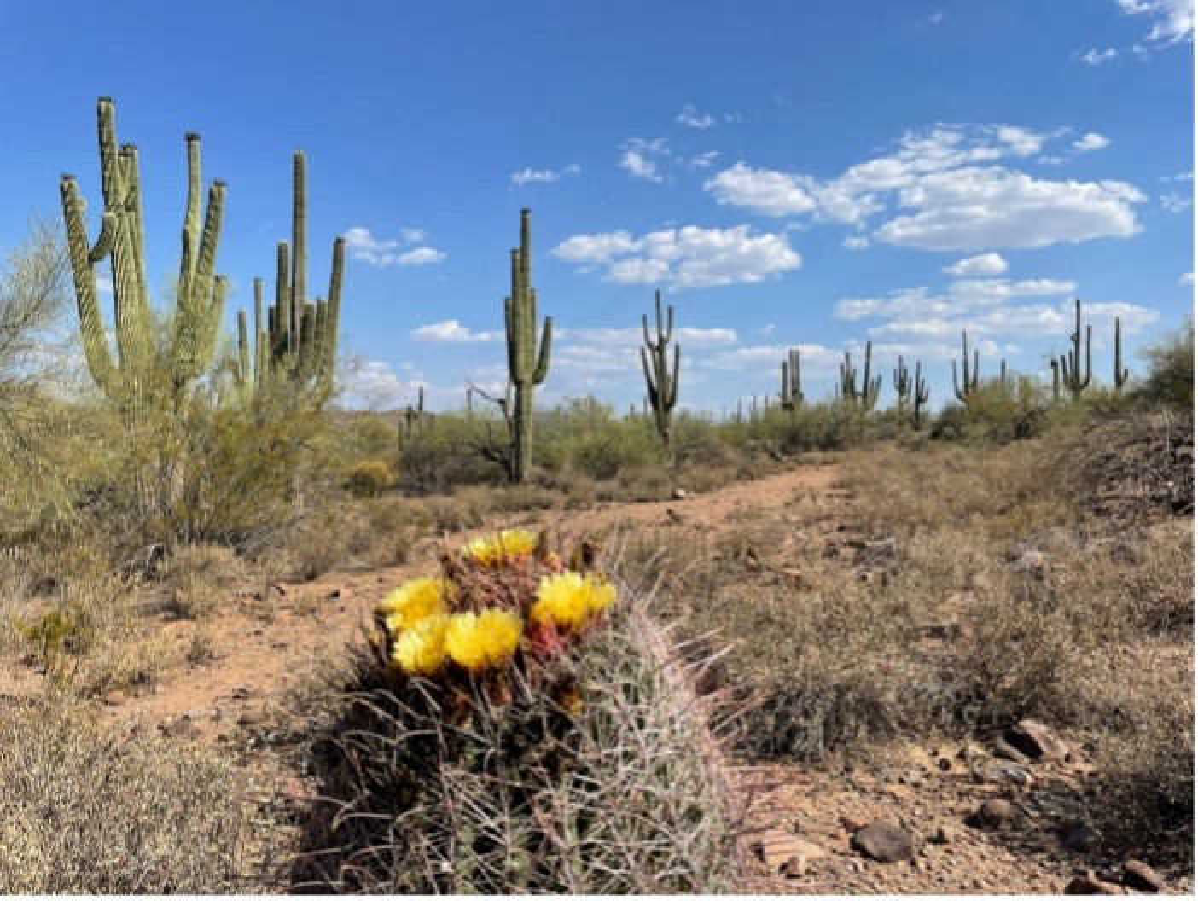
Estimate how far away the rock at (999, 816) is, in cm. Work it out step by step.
Opposite edges: (966, 819), (1025, 819)
True span ≈ 24.1 cm
Apparent span = 1025 - 966 = 59 px
Focal length ≈ 910 px
Depth = focal length · true span / apparent span = 910 · 24.1 / 59 = 371.7 cm
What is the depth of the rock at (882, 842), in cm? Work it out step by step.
Opposite edges: (853, 833), (914, 852)
True span ≈ 24.7 cm
Apparent span = √((914 - 853)² + (852 - 833)²) = 64 px
Depth = focal length · true span / apparent span = 910 · 24.7 / 64 = 351.2 cm
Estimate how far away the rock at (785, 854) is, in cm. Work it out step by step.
Opposite edges: (757, 836), (821, 859)
True span ≈ 25.4 cm
Apparent span = √((821 - 757)² + (859 - 836)²) = 68 px
Depth = focal length · true span / apparent span = 910 · 25.4 / 68 = 339.9 cm
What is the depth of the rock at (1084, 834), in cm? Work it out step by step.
Opposite edges: (1062, 837), (1101, 837)
True span ≈ 15.0 cm
Apparent span = 1101 - 1062 = 39 px
Depth = focal length · true span / apparent span = 910 · 15.0 / 39 = 350.0 cm
